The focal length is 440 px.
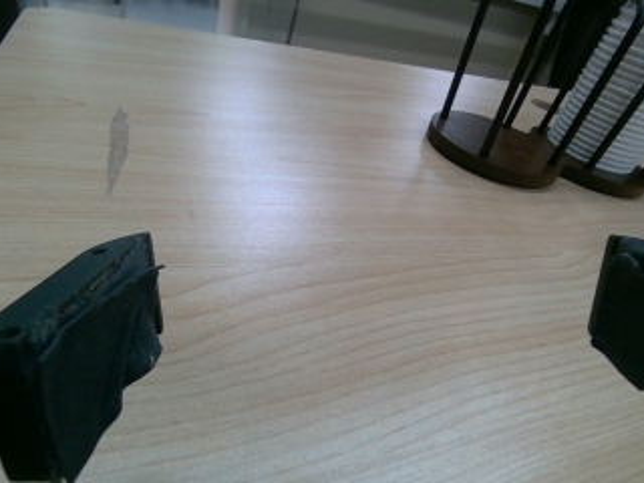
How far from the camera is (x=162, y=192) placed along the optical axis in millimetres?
212

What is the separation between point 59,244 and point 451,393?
0.159 metres

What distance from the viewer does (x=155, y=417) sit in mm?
127

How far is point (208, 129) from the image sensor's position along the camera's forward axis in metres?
0.273

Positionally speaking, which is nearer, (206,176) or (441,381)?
(441,381)

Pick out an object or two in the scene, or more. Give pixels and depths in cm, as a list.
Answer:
- holder [492, 145]: 30.7 cm

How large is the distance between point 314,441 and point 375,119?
0.907 feet

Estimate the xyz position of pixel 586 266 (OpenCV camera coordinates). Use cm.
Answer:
(15.3, 1.4, 24.9)

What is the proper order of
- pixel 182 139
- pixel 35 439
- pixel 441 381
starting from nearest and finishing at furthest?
1. pixel 35 439
2. pixel 441 381
3. pixel 182 139

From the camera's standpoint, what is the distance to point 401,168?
29.5cm

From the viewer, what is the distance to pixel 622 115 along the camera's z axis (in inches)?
12.40

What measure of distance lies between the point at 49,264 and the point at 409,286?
145mm

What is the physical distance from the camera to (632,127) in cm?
32.6

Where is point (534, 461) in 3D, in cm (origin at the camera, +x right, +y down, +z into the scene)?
(7.0, 7.3, 14.2)

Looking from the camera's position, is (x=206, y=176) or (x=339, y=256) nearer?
(x=339, y=256)

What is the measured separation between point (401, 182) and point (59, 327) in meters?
0.240

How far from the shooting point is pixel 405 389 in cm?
15.4

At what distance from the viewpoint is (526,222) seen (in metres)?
0.274
